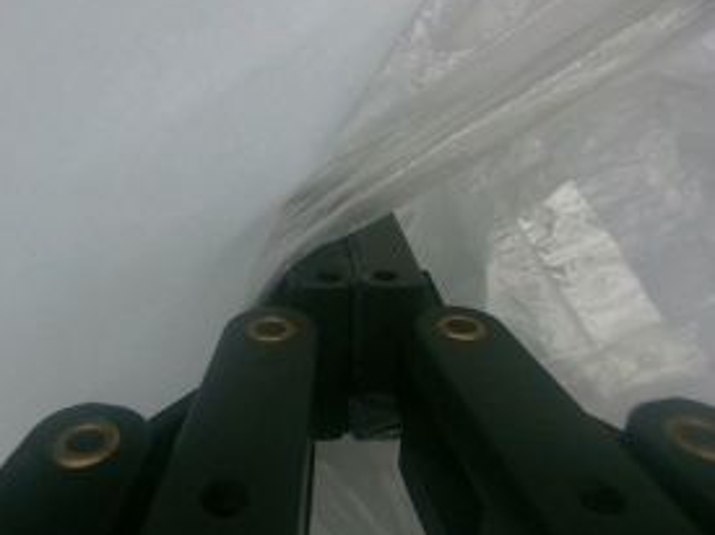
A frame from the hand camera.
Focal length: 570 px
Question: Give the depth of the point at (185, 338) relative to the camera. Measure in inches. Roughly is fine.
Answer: It's roughly 5 inches from the lens.

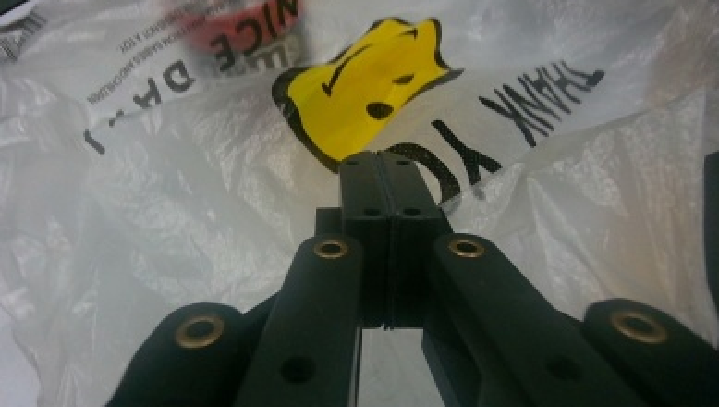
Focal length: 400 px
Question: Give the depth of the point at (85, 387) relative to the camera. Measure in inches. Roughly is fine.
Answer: It's roughly 6 inches from the lens.

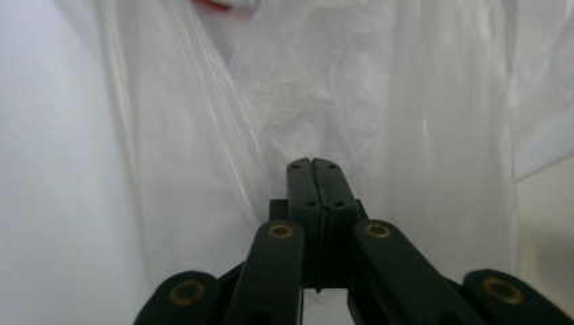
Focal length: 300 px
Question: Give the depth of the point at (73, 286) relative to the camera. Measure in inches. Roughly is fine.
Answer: It's roughly 5 inches from the lens.

